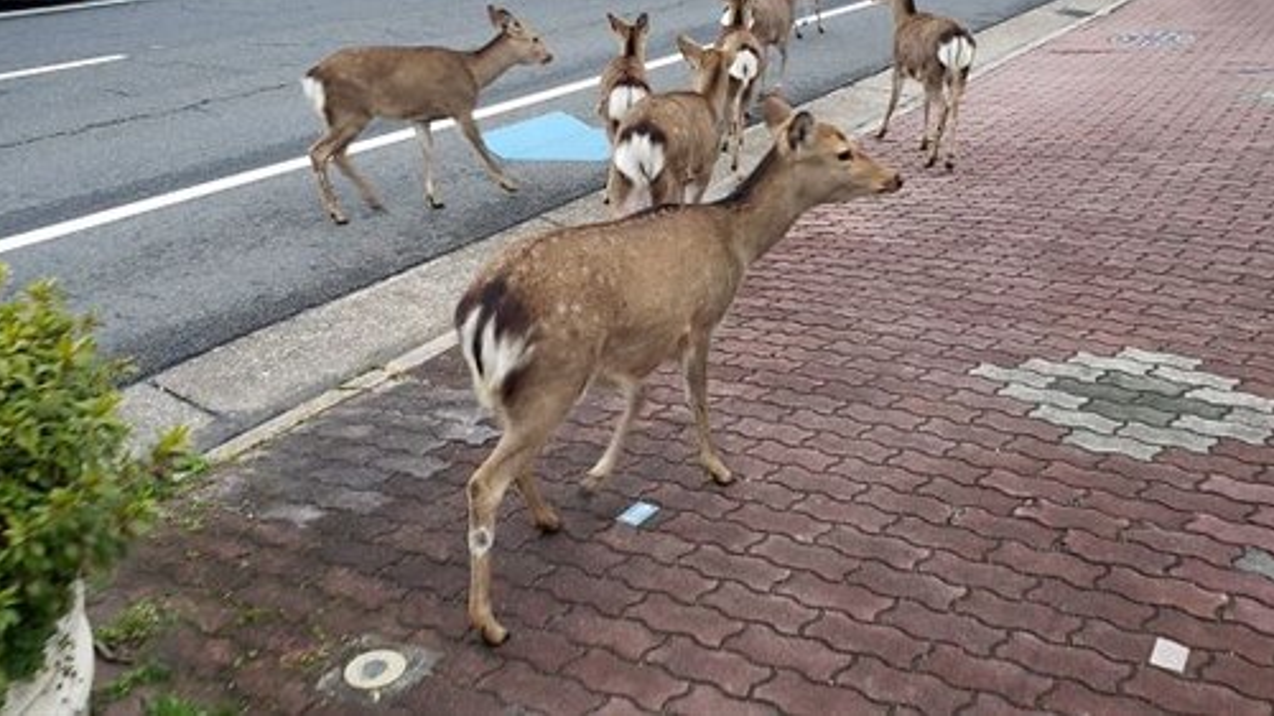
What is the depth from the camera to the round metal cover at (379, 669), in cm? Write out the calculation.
Edge pixels: (343, 669), (407, 669)
Actual span across the line of sight ≈ 20.8 cm
Span in the image = 407 − 343 = 64 px
Focal length ≈ 1210 px
Depth = focal length × actual span / span in the image = 1210 × 20.8 / 64 = 393.2 cm
